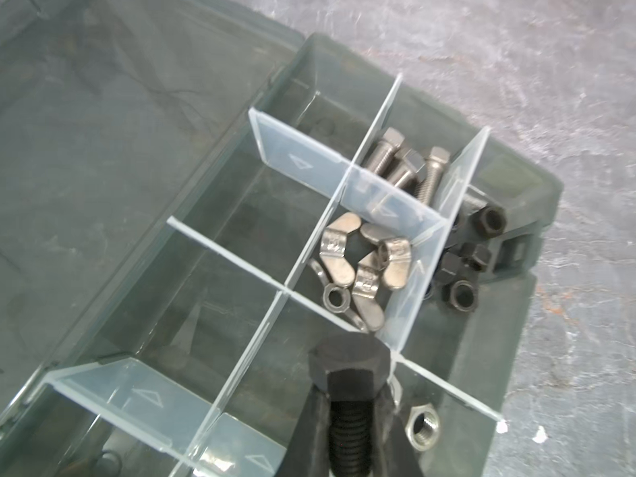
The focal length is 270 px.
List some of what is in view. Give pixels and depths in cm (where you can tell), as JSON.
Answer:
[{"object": "dividers", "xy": [298, 158], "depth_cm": 17.1}, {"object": "lid", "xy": [80, 144], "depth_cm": 20.8}, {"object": "tray", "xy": [495, 340]}, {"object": "black screw", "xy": [348, 365], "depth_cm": 8.0}]

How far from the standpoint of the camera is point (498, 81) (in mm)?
242

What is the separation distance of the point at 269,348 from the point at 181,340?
5.3cm

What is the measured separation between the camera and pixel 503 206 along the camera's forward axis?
204mm

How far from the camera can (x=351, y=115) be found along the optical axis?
21.9 cm

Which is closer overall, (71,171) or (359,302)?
(359,302)

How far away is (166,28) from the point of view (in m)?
0.235

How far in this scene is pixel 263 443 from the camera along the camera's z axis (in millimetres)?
156

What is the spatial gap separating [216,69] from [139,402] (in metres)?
0.218

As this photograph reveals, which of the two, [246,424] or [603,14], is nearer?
[246,424]

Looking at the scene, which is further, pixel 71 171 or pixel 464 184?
pixel 71 171

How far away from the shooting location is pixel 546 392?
17.8 centimetres

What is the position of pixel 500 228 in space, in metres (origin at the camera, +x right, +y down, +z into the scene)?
(0.142, -0.007, 0.192)

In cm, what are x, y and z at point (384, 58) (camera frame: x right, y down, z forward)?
(6.3, -15.5, 24.1)

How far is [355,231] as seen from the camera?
19.4 centimetres

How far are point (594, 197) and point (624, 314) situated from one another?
97mm

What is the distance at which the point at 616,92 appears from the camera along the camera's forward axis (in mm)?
248

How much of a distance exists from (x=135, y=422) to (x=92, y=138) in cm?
18.3
